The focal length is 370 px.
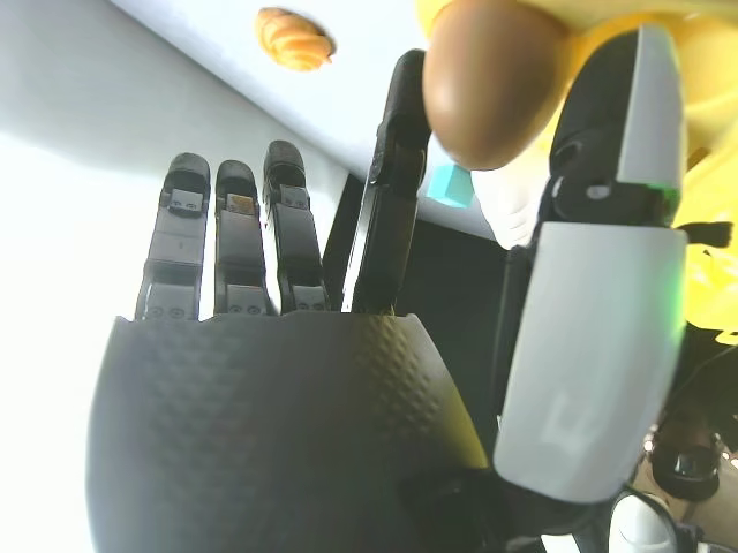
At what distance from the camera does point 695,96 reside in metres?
0.101

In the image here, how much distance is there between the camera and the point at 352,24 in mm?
163

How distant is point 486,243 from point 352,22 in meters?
0.492

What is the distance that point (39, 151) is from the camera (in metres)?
0.233

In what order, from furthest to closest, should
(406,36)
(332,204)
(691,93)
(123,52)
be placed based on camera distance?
(332,204) → (123,52) → (406,36) → (691,93)

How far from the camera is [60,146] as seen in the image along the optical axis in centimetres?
24.1

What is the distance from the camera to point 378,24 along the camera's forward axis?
0.514 feet

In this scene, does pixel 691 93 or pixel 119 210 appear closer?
pixel 691 93

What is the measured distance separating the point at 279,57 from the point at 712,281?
11.23 inches

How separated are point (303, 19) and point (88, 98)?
17.5 centimetres

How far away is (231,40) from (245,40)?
0.013m

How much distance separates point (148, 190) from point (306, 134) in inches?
6.20

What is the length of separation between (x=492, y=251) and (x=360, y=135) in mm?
363

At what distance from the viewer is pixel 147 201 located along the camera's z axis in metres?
0.302

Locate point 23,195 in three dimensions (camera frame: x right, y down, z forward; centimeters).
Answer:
(-23.9, -6.3, 23.9)

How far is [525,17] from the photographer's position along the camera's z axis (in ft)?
0.254

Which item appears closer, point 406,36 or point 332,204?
point 406,36

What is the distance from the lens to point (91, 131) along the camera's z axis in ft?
0.817

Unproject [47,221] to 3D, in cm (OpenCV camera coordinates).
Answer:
(-23.7, -4.8, 25.7)

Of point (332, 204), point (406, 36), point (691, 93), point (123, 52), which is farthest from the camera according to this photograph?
point (332, 204)

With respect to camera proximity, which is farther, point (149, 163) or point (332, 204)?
point (332, 204)

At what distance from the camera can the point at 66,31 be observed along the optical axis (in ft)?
0.691

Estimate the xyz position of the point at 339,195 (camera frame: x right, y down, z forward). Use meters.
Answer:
(-0.043, -0.121, 0.483)
